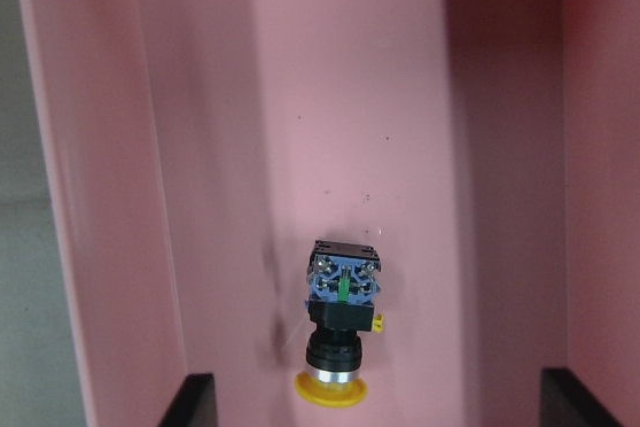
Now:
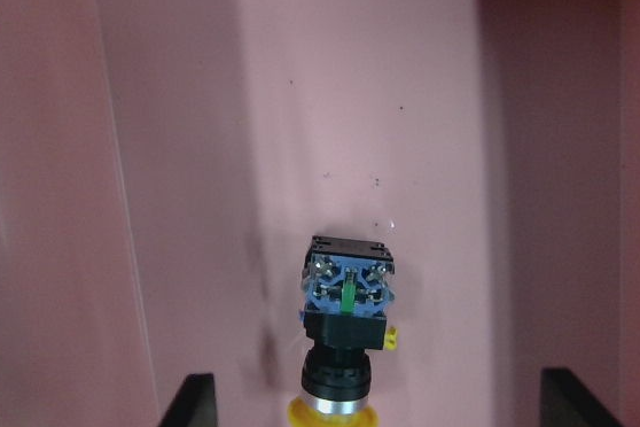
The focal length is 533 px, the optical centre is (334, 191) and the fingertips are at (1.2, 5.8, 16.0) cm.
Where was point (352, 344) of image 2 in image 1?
[346, 326]
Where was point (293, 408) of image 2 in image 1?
[298, 379]
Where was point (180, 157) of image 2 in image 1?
[210, 177]
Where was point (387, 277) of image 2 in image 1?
[374, 273]
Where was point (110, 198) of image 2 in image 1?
[154, 209]
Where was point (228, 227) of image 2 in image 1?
[248, 233]
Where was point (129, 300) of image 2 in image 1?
[167, 292]
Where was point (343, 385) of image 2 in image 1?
[339, 359]
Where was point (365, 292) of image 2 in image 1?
[357, 285]
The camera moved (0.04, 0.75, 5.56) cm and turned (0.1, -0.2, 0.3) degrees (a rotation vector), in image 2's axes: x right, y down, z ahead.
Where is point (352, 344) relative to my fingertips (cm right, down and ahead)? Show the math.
Match in image 1: (346, 326)
Lens distortion: small
With the camera's turn undone = (346, 326) rotated by (-0.1, 0.2, -0.3) degrees = (349, 327)
Disparity in y = 327 - 344 = -17 px
Pixels from centre = 327 - 191 = 136 px
Depth = (focal length × move down - pixels from centre × move ahead) / disparity = (533 × 0.75 - 136 × 5.56) / (-17) = (399.75 - 756.16) / (-17) = -356.41 / (-17) = 21.0 cm
Right of the camera = (x - centre x) × depth / focal length = (352 - 334) × 21.0 / 533 = 0.7 cm
Down from the camera = (y - centre y) × depth / focal length = (344 - 191) × 21.0 / 533 = 6.0 cm
From the fingertips = (right, down, depth) - fingertips = (0.7, 6.0, 21.0) - (1.2, 5.8, 16.0) = (-0.5, 0.2, 5.0) cm
If I closed now, would that point be between the fingertips? no
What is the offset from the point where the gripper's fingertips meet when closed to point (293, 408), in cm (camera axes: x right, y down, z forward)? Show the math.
Match in image 1: (298, 379)
Lens distortion: small
With the camera's turn undone = (298, 379) rotated by (-0.1, 0.2, -0.3) degrees = (301, 380)
Disparity in y = 380 - 408 = -28 px
Pixels from centre = 380 - 191 = 189 px
Depth = (focal length × move down - pixels from centre × move ahead) / disparity = (533 × 0.75 - 189 × 5.56) / (-28) = (399.75 - 1050.84) / (-28) = -651.09 / (-28) = 23.3 cm
Right of the camera = (x - centre x) × depth / focal length = (293 - 334) × 23.3 / 533 = -1.8 cm
Down from the camera = (y - centre y) × depth / focal length = (408 - 191) × 23.3 / 533 = 9.5 cm
From the fingertips = (right, down, depth) - fingertips = (-1.8, 9.5, 23.3) - (1.2, 5.8, 16.0) = (-3.0, 3.7, 7.3) cm
If I closed now, would that point be between the fingertips? no
